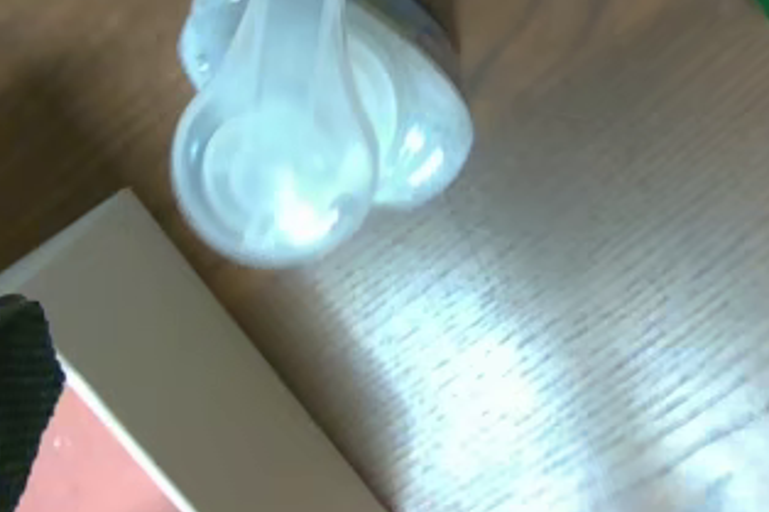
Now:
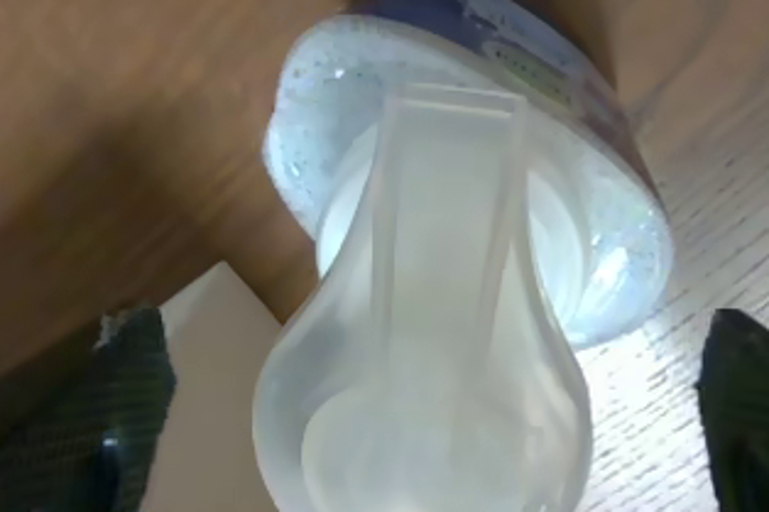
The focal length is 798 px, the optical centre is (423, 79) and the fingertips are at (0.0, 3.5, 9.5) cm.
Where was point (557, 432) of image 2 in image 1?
[364, 161]
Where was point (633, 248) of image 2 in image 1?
[438, 125]
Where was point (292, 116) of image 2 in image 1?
[203, 18]
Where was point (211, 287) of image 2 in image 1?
[114, 209]
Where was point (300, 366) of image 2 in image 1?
[202, 117]
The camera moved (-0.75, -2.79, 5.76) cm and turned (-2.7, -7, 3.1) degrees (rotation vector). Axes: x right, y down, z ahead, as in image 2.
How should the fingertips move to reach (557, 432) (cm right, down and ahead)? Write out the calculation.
Match in image 1: (364, 161)
Lens distortion: small
Corrected for the turn = (364, 161) rotated by (2.7, 7, -3.1) degrees = (465, 123)
Shift in y = 123 - 432 = -309 px
Pixels from centre = 123 - 79 = 44 px
Depth = (focal length * move down - pixels from centre * move ahead) / shift = (798 * (-2.79) - 44 * 5.76) / (-309) = (-2226.42 - 253.44) / (-309) = -2479.86 / (-309) = 8.0 cm
Right of the camera = (x - centre x) * depth / focal length = (557 - 423) * 8.0 / 798 = 1.3 cm
Down from the camera = (y - centre y) * depth / focal length = (432 - 79) * 8.0 / 798 = 3.5 cm
Offset = (right, down, depth) - fingertips = (1.3, 3.5, 8.0) - (0.0, 3.5, 9.5) = (1.3, 0.0, -1.5) cm
If I closed now, would that point be between the fingertips? yes
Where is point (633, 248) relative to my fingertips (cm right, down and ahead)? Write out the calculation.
Match in image 1: (438, 125)
Lens distortion: small
Corrected for the turn = (438, 125) rotated by (2.7, 7, -3.1) degrees = (538, 84)
Shift in y = 84 - 248 = -164 px
Pixels from centre = 84 - 79 = 5 px
Depth = (focal length * move down - pixels from centre * move ahead) / shift = (798 * (-2.79) - 5 * 5.76) / (-164) = (-2226.42 - 28.8) / (-164) = -2255.22 / (-164) = 13.8 cm
Right of the camera = (x - centre x) * depth / focal length = (633 - 423) * 13.8 / 798 = 3.6 cm
Down from the camera = (y - centre y) * depth / focal length = (248 - 79) * 13.8 / 798 = 2.9 cm
Offset = (right, down, depth) - fingertips = (3.6, 2.9, 13.8) - (0.0, 3.5, 9.5) = (3.6, -0.6, 4.3) cm
If I closed now, would that point be between the fingertips? no
